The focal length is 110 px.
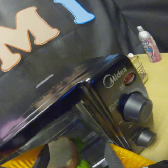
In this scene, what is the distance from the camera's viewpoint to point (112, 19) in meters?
0.673

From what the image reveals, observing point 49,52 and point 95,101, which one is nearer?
point 95,101

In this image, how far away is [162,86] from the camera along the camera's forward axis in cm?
28.2

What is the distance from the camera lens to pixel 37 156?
88 mm

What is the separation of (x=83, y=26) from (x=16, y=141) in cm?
69.3

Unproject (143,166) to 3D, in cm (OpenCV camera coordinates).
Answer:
(5.6, 8.0, 6.4)

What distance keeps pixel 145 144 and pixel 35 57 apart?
56.1 cm

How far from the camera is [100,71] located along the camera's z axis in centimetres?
8.5

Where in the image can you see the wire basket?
[140,66]

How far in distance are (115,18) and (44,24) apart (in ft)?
1.663

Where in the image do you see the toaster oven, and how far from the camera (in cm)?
(97, 109), 8.8 cm

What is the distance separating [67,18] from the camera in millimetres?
546

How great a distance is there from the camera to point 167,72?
32.3 cm

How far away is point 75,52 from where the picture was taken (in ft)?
1.943

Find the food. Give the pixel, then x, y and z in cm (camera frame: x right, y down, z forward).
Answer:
[65, 165], at (-2.3, 11.8, 10.7)

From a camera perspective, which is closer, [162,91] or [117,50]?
[162,91]

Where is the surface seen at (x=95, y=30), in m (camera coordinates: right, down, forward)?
(0.076, -0.386, 0.628)

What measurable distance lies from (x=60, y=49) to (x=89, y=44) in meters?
0.179

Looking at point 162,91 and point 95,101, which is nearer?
point 95,101

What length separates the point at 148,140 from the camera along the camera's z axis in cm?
11.1
